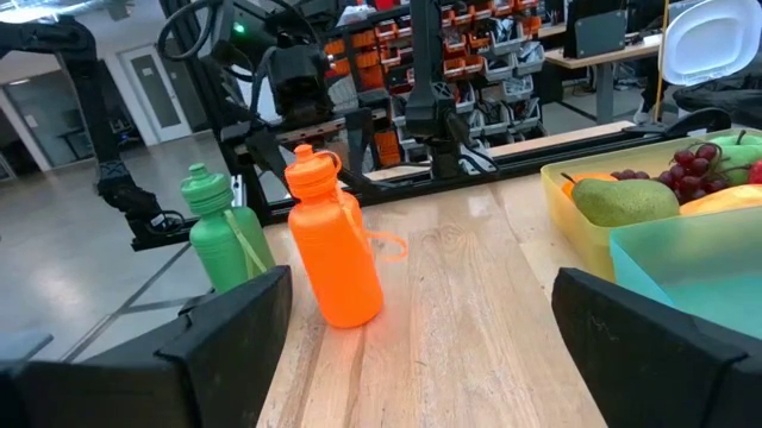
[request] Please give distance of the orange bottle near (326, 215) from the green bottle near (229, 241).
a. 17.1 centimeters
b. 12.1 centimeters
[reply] b. 12.1 centimeters
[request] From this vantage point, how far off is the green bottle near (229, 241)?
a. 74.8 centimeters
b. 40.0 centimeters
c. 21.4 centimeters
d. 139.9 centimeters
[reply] b. 40.0 centimeters
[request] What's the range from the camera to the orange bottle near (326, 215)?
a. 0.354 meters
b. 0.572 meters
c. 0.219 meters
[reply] a. 0.354 meters
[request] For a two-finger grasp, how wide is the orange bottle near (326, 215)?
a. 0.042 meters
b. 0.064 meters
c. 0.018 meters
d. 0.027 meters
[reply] b. 0.064 meters
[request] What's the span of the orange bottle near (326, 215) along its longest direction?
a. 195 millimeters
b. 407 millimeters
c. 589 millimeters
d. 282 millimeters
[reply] a. 195 millimeters
